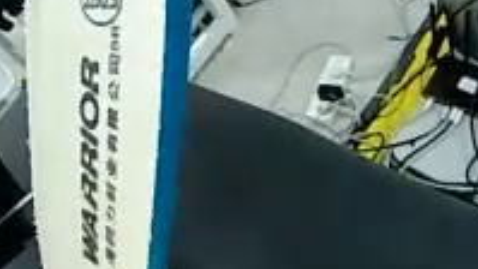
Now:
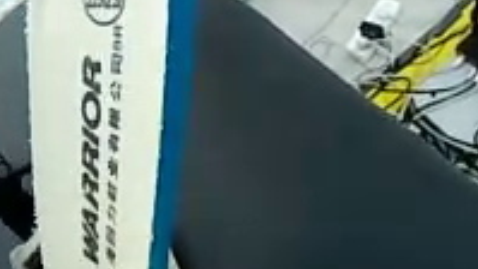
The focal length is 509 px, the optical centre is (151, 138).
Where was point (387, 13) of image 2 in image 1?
[341, 70]
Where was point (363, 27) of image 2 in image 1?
[321, 90]
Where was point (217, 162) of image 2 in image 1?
out of view
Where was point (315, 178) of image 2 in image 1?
out of view
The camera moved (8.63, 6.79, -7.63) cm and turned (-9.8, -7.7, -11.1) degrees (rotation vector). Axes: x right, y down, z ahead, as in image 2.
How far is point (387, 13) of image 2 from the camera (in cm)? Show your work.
In image 1: (341, 70)
Lens distortion: too large to triangulate
Estimated depth ~ 134.3 cm
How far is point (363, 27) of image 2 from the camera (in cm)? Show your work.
In image 1: (321, 90)
Lens distortion: too large to triangulate
Estimated depth ~ 129.8 cm
